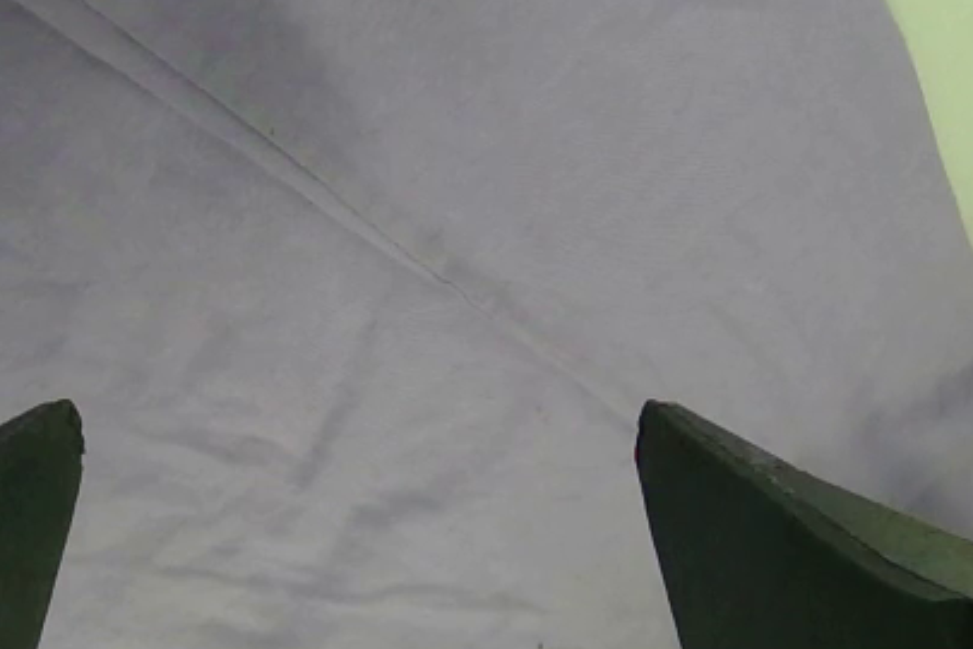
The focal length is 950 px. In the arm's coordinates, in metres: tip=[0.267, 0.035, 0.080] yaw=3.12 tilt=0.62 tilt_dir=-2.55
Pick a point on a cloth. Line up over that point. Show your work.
Cloth: at (313, 85)
Going straight down, the gripper lands at: (200, 253)
Offset right in the picture ≈ 0.027 m
Offset up in the picture ≈ 0.032 m
Picture right, in the arm's axes = (cos(yaw), sin(yaw)) = (cos(3.12), sin(3.12)) = (-1.000, 0.022)
Picture up, in the arm's axes = (-sin(yaw), cos(yaw)) = (-0.022, -1.000)
Move = offset right × picture right + offset up × picture up = 0.027 × (-1.000, 0.022) + 0.032 × (-0.022, -1.000) = (-0.028, -0.031) m
New position = tip + move = (0.267, 0.035) + (-0.028, -0.031) = (0.239, 0.004) m
Length of the move = √((-0.028)² + (-0.031)²) = 0.042 m
Lined up before the move (within 0.02 m)? 0.042 ≥ 0.02, so no
